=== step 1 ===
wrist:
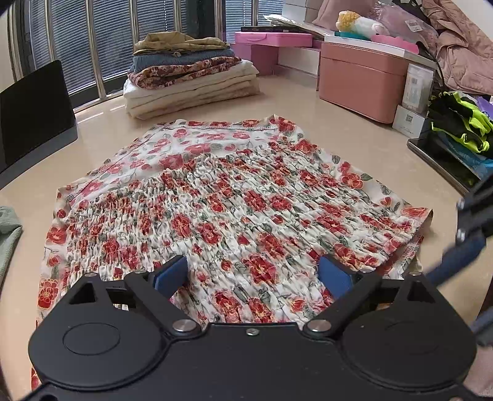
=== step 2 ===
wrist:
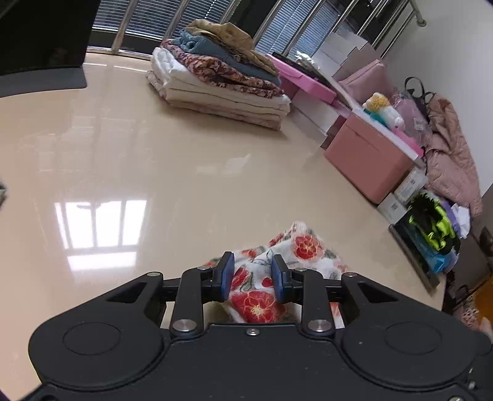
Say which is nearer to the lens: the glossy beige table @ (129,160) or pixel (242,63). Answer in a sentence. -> Comparing the glossy beige table @ (129,160) and pixel (242,63), the smaller distance from the camera belongs to the glossy beige table @ (129,160).
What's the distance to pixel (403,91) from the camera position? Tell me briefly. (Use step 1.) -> The camera is separated from pixel (403,91) by 29.7 cm.
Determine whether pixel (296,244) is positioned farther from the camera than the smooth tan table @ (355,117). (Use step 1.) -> no
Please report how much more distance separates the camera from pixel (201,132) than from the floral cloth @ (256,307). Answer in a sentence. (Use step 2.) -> The front-to-back separation from the floral cloth @ (256,307) back to pixel (201,132) is 18.3 cm.
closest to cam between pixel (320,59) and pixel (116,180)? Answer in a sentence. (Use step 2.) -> When pixel (320,59) and pixel (116,180) are compared by distance to the camera, the closer is pixel (116,180).
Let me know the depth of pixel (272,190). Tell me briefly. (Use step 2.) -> Measured from the camera, pixel (272,190) is 28.0 cm away.
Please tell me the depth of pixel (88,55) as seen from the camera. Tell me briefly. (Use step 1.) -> The distance from the camera to pixel (88,55) is 43.3 cm.
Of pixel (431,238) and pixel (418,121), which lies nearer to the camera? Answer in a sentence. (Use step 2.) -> In the depth comparison of pixel (431,238) and pixel (418,121), the closer one is pixel (431,238).
